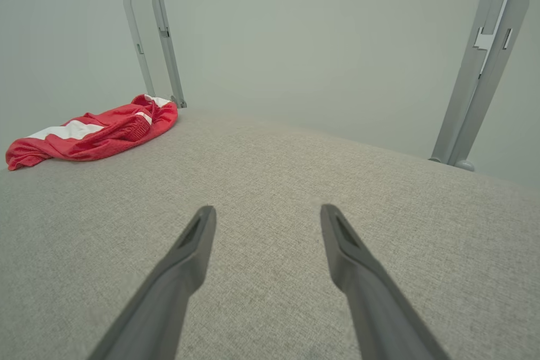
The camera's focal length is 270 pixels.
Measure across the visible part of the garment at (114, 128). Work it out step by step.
True span ≈ 29.8 cm
Edge pixels: (8, 165), (176, 108)
Apparent span = √((176 − 8)² + (165 − 108)²) = 177 px
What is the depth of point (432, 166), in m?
0.327
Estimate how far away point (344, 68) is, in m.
0.656
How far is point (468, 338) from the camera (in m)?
0.153
